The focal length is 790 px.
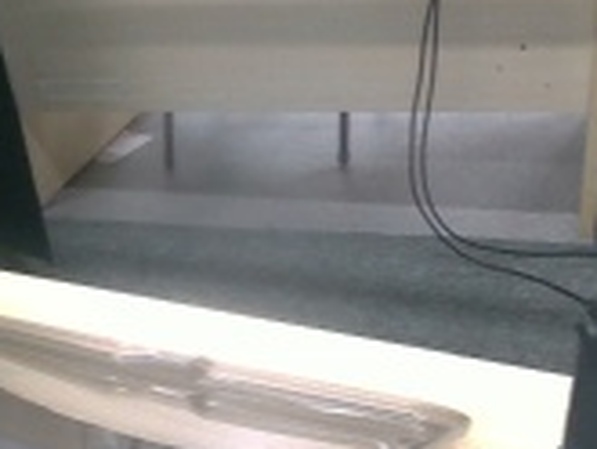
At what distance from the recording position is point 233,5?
1358 millimetres

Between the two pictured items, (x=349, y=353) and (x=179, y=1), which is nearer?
(x=349, y=353)

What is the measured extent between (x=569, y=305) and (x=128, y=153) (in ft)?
3.75

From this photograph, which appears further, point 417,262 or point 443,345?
point 417,262

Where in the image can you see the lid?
[146,414]

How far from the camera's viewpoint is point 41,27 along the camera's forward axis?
4.961ft

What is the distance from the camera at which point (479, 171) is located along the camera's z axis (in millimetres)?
1648

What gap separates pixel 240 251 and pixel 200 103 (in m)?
0.30

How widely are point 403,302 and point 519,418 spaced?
110.6 centimetres

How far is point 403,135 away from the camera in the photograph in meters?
1.81

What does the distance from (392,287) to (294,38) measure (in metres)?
0.46

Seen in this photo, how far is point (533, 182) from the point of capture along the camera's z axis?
1.59m

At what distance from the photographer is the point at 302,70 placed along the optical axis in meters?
1.39

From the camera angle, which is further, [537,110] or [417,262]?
[417,262]

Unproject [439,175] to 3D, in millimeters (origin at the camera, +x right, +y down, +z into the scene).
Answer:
(277, -96, 1655)

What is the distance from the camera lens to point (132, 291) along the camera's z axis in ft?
4.93

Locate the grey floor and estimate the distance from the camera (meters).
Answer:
(363, 258), 1.472 meters

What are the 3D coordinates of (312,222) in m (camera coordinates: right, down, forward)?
(0.024, -0.002, 1.596)

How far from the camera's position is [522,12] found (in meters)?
1.22
